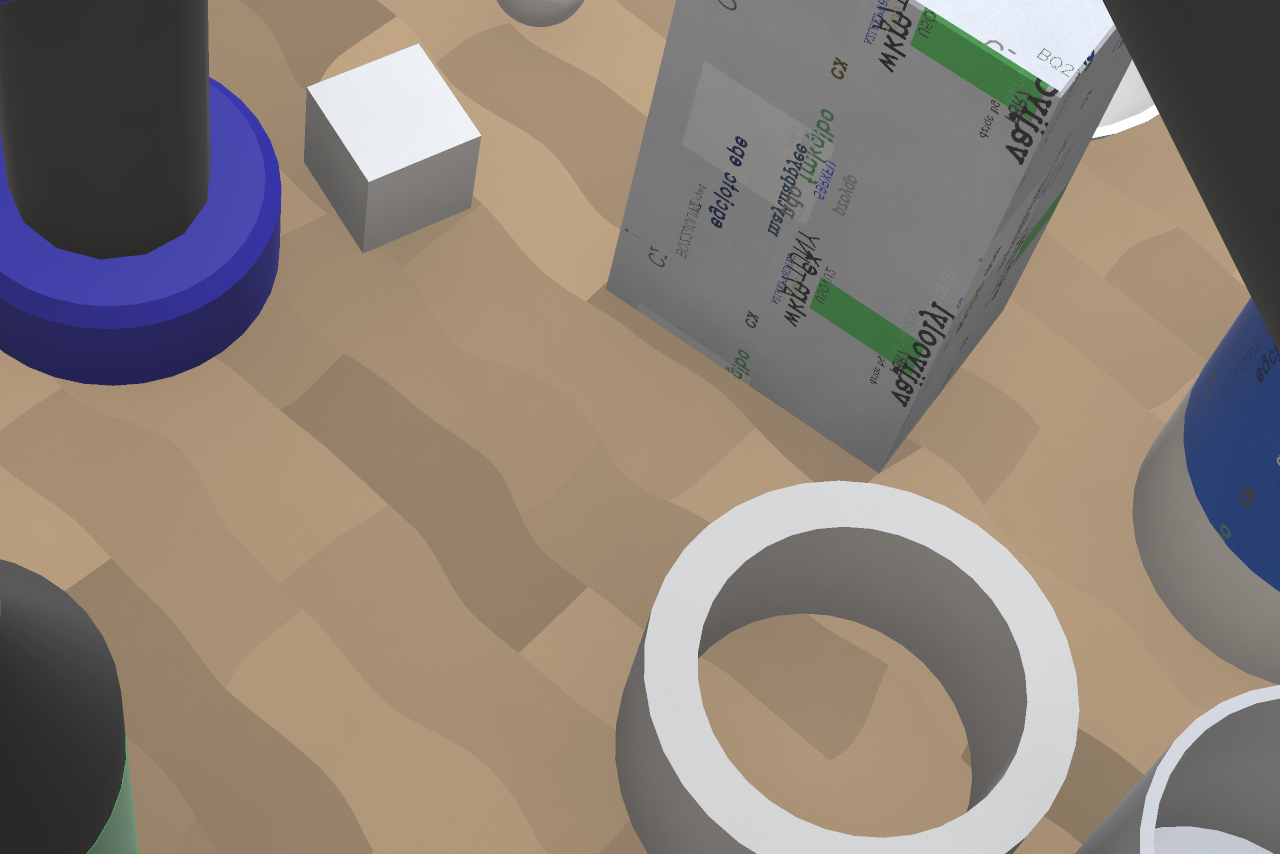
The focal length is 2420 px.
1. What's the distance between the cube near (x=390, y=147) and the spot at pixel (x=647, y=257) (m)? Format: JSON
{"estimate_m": 0.071}
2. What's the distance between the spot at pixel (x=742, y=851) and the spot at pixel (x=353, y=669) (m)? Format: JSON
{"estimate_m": 0.112}
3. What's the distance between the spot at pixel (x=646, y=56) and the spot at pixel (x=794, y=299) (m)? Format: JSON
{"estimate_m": 0.122}
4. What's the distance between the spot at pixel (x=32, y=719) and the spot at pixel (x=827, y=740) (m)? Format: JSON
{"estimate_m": 0.237}
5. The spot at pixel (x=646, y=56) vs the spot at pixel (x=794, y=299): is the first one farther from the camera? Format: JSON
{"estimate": true}
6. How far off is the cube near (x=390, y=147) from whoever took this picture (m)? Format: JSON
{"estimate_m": 0.618}
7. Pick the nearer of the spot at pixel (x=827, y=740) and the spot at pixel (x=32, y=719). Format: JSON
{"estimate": "spot at pixel (x=32, y=719)"}
